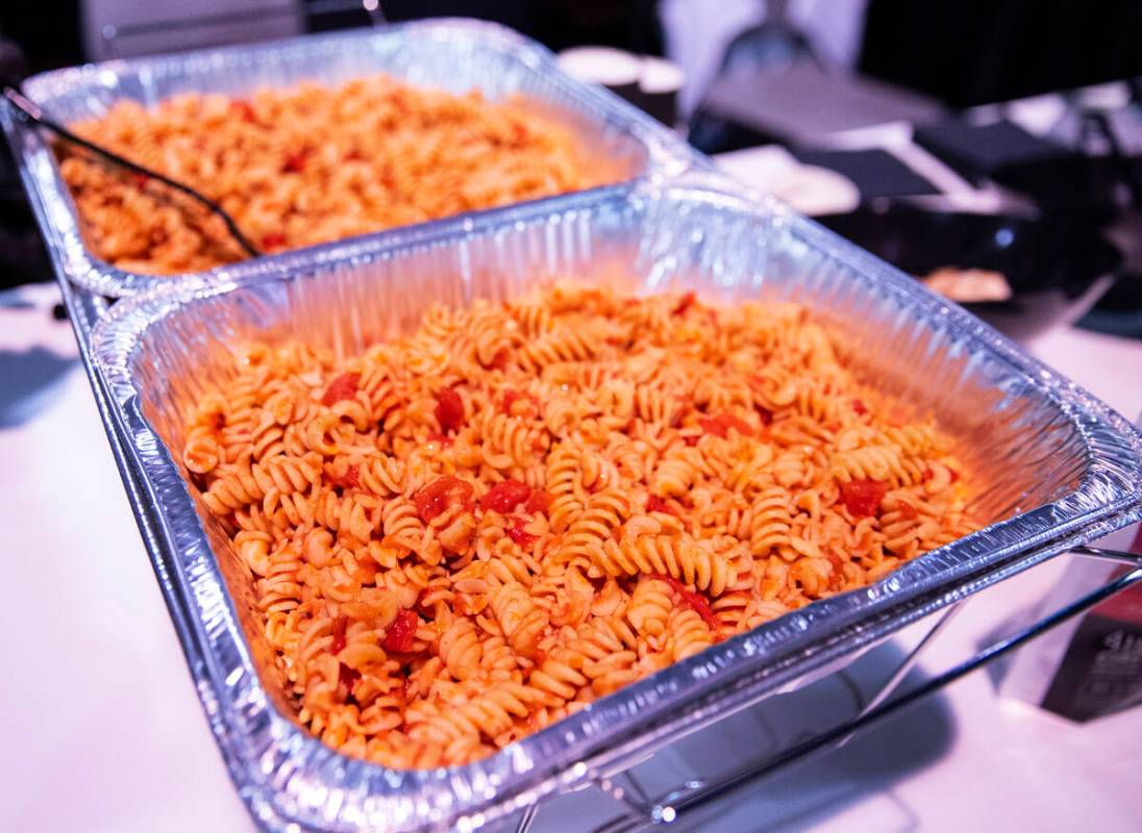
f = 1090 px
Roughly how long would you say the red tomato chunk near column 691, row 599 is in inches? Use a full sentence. Taking its longest dimension, the red tomato chunk near column 691, row 599 measures about 1.0 inches.
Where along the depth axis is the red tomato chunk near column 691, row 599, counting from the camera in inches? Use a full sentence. The distance between the lens and the red tomato chunk near column 691, row 599 is 13.1 inches.
